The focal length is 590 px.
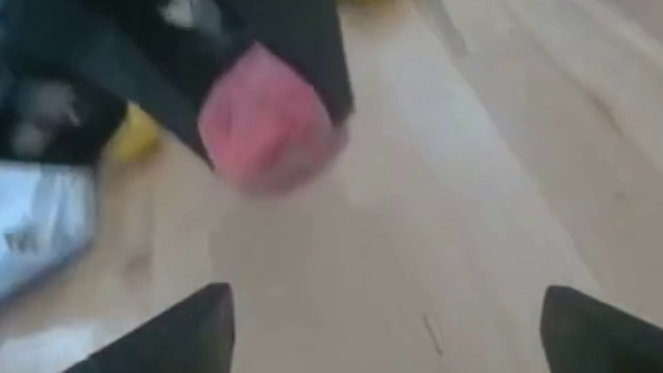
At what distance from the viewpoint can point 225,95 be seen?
12.4 centimetres

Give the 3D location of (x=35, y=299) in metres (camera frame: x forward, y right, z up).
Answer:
(0.425, -0.215, -0.083)

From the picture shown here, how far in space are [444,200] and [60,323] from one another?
0.889 feet

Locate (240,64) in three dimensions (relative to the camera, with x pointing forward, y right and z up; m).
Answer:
(0.129, -0.020, 0.026)

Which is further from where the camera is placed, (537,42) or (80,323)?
(80,323)

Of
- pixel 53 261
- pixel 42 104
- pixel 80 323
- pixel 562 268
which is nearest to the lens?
pixel 42 104

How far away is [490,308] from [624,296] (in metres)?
0.054

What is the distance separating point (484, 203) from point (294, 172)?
183 millimetres

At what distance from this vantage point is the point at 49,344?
38.2 centimetres

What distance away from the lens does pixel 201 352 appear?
0.278 ft

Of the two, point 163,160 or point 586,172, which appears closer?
point 586,172

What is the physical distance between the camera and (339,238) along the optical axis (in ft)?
1.055

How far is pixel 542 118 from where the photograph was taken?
1.007 ft

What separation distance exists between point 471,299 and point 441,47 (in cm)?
19.1

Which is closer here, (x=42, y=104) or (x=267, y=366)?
(x=42, y=104)

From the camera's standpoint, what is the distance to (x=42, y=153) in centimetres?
20.3

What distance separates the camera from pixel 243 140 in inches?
4.71

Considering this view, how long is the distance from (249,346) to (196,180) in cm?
15.9

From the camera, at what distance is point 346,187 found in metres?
0.344

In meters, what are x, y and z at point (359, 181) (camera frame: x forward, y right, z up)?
(0.343, 0.017, 0.002)

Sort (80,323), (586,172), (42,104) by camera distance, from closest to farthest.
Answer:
(42,104), (586,172), (80,323)

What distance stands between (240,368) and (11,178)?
29.9 cm

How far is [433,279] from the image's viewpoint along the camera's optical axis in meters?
0.275
